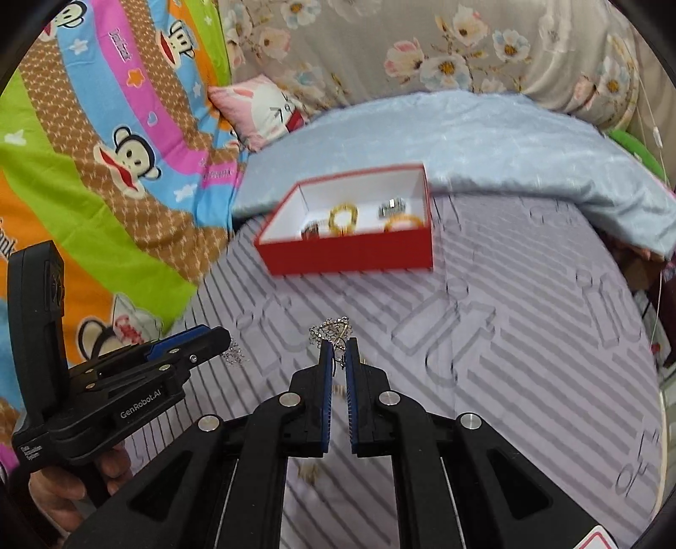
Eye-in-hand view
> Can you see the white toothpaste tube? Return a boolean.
False
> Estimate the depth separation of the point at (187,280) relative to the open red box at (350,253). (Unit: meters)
I'd say 0.171 m.
